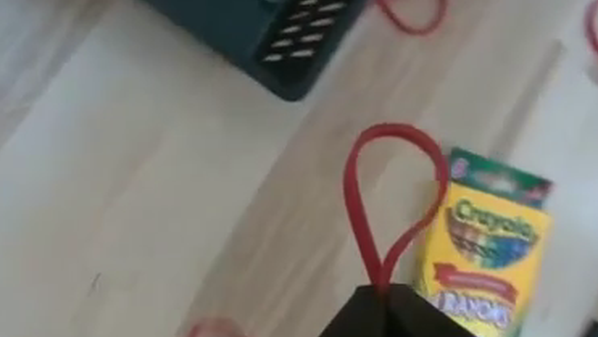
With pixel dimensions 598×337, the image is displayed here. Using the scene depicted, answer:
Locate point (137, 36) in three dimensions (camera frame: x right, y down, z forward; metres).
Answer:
(-0.062, -0.051, 0.213)

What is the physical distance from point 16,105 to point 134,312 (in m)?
0.089

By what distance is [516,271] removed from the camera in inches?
10.27

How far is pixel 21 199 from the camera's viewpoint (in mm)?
200

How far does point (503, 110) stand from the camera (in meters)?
0.269

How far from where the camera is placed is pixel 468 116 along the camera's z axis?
0.262 m

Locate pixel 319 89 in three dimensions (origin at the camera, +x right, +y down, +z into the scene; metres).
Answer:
(0.010, -0.035, 0.237)

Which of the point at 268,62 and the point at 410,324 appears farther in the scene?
the point at 268,62

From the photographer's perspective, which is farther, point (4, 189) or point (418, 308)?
point (4, 189)

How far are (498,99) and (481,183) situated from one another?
0.147ft

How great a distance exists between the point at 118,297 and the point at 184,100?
0.083m

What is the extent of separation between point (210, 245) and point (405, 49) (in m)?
0.128

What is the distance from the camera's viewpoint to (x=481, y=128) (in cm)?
26.5

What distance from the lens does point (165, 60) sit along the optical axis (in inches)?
8.50

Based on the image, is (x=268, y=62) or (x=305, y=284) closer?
(x=268, y=62)

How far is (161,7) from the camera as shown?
0.208 meters

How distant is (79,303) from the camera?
0.206 metres
